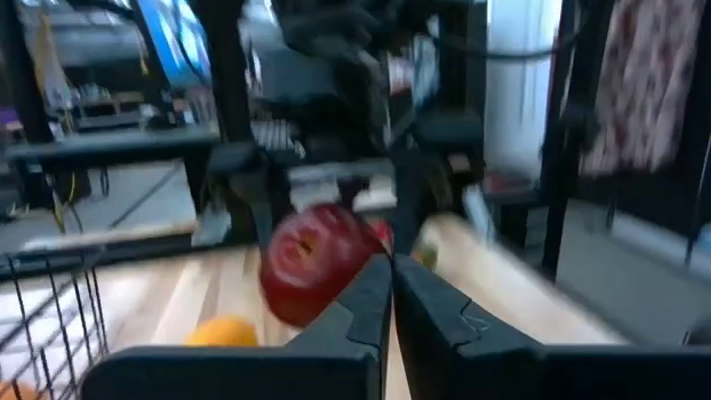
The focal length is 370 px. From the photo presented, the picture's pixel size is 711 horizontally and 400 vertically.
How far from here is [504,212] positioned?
69.3 centimetres

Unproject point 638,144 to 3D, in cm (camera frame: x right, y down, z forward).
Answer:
(179.8, -35.2, 232.2)

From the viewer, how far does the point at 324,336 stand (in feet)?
0.199

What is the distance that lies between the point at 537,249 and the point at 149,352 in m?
0.783

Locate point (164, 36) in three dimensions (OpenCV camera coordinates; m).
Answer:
(-0.404, -0.346, 0.781)

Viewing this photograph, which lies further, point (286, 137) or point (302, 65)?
point (286, 137)

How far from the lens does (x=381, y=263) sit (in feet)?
0.320

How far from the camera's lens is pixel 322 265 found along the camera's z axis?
0.630 ft

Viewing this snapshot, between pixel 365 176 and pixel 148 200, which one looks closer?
pixel 365 176

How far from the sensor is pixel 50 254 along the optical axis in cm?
58.3

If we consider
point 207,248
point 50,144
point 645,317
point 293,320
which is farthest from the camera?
point 645,317

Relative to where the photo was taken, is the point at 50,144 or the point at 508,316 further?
the point at 50,144

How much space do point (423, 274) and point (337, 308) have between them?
2.6 cm

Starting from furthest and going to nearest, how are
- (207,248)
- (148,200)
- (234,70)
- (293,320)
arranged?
1. (148,200)
2. (207,248)
3. (234,70)
4. (293,320)

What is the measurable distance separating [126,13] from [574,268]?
2.372 m

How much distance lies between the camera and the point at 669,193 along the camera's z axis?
2.184 meters

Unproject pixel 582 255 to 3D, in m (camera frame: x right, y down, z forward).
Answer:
(1.405, 0.344, 2.264)

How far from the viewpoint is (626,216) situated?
2514mm

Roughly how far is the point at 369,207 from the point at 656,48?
2.336 m

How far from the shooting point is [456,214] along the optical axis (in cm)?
67.4

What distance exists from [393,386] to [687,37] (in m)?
2.511

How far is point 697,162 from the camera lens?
78.37 inches

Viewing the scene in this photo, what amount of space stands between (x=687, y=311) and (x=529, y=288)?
1.883 meters
